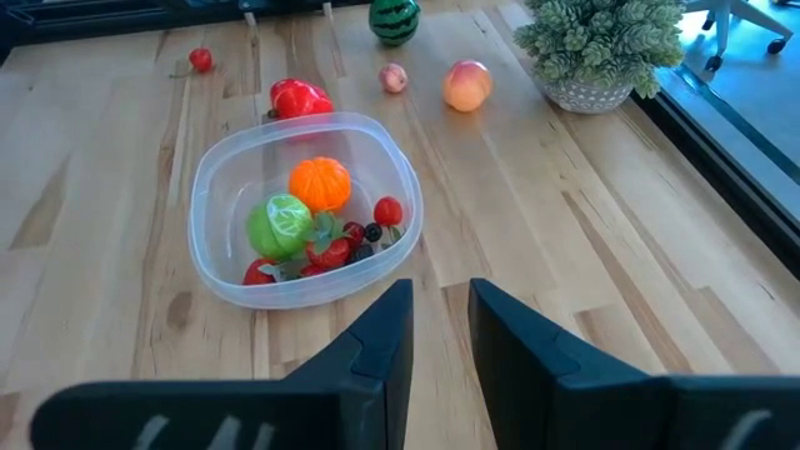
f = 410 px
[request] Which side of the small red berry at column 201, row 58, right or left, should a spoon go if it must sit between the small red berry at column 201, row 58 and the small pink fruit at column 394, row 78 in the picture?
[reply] right
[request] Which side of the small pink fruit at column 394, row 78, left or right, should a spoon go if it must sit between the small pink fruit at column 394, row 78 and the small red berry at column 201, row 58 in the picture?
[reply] left
